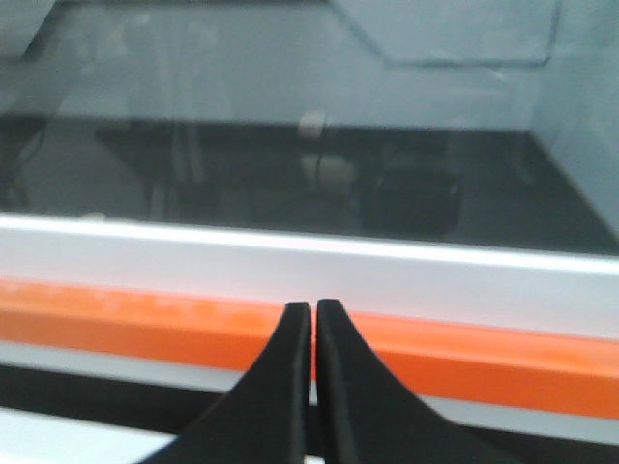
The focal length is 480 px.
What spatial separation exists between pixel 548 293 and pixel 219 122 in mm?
842

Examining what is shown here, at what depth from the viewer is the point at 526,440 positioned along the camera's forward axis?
225 mm

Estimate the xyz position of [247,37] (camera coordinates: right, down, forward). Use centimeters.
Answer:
(-11.3, -32.4, 86.7)

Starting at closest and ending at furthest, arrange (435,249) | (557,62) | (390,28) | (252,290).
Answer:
1. (435,249)
2. (252,290)
3. (557,62)
4. (390,28)

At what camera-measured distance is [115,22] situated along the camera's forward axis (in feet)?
3.06

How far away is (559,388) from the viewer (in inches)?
7.87

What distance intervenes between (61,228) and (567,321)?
238mm

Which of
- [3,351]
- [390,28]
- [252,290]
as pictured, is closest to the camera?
[252,290]

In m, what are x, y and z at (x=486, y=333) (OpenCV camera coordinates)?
(0.079, 0.053, 0.216)

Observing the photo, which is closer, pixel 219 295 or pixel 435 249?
pixel 435 249

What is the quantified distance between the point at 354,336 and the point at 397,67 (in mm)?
804

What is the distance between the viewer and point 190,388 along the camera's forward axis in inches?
10.04

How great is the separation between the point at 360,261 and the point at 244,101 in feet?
2.60

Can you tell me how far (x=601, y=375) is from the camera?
195 mm

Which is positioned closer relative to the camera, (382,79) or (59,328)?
(59,328)

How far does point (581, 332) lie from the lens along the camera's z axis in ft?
0.69

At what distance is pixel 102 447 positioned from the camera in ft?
0.95

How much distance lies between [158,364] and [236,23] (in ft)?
2.58

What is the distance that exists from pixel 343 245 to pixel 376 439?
151 millimetres

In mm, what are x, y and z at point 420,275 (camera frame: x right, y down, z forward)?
(49, 26, 212)

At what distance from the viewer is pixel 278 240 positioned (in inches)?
8.61

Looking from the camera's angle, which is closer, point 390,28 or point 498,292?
point 498,292

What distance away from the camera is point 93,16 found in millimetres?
933
